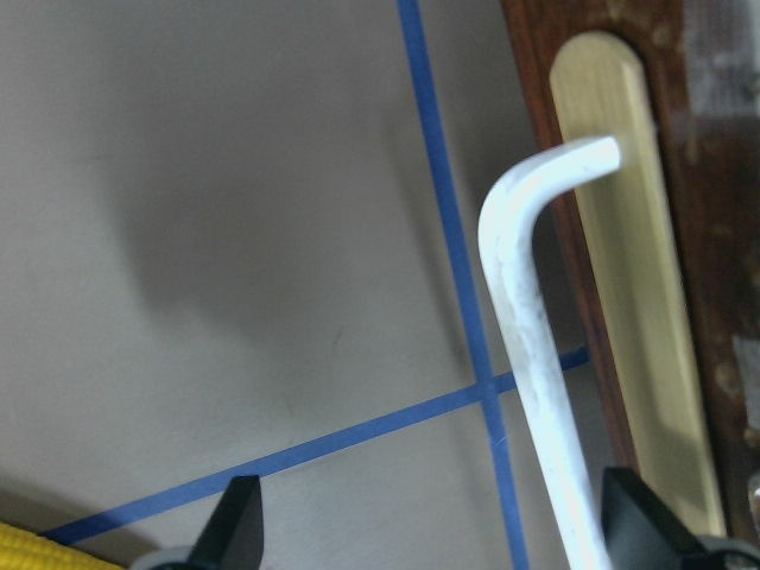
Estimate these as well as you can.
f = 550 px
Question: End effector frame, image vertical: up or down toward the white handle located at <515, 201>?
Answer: Up

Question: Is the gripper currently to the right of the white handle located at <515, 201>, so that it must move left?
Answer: No

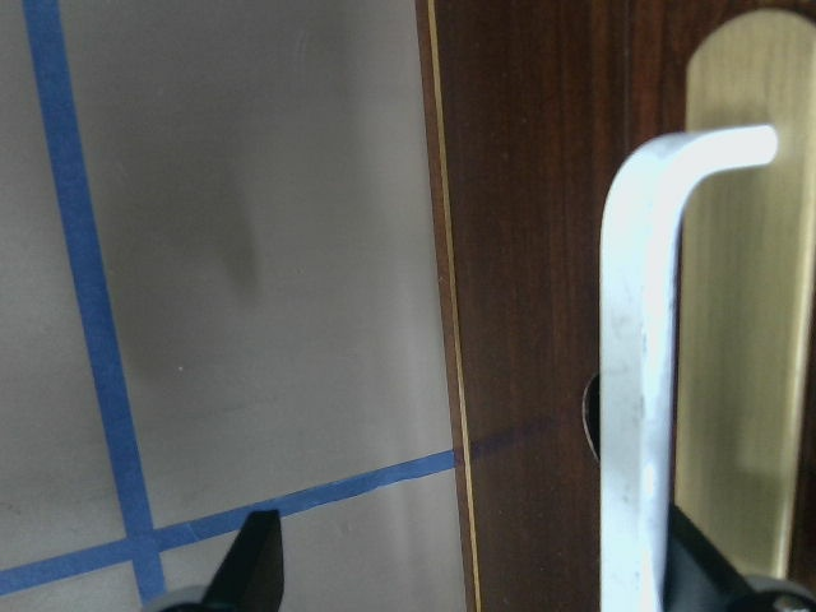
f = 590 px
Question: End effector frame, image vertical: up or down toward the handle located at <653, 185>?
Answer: Up

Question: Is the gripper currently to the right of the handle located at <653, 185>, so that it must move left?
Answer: No

